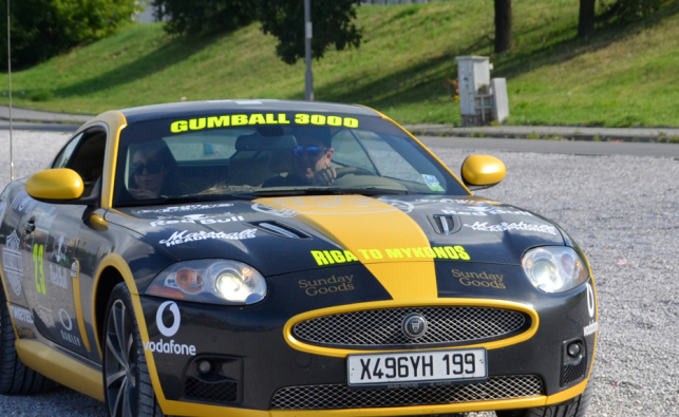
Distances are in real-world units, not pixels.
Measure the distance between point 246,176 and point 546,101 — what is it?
110 ft

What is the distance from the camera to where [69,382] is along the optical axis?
6.66 meters

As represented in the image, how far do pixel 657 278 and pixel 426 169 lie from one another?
14.8 ft

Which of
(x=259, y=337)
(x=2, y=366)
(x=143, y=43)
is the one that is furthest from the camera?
(x=143, y=43)

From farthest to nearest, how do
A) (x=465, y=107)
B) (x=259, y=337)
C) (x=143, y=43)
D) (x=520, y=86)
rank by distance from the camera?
(x=143, y=43)
(x=520, y=86)
(x=465, y=107)
(x=259, y=337)

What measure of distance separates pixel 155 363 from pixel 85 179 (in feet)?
6.59

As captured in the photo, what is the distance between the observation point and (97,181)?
6.93 meters

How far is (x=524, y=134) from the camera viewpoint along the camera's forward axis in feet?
103

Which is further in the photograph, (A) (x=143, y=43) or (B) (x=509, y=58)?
(A) (x=143, y=43)

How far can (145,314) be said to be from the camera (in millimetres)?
5725

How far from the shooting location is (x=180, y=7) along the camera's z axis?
74526mm

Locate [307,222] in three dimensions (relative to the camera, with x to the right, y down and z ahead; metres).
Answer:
(-0.12, 0.05, 6.01)

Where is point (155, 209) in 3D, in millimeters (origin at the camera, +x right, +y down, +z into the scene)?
(-774, 5, 6449)

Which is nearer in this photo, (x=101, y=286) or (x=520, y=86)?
(x=101, y=286)

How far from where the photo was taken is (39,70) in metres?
80.0

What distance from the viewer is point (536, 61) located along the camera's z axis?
46.9m

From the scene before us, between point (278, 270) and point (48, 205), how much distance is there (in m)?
2.00

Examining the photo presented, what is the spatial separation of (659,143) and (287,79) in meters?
32.8

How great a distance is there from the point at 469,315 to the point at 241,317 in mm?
850

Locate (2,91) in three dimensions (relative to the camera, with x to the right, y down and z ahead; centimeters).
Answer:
(-1454, -505, 6633)

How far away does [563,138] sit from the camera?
3016cm

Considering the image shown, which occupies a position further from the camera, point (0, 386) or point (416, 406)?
point (0, 386)

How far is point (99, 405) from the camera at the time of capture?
731 cm
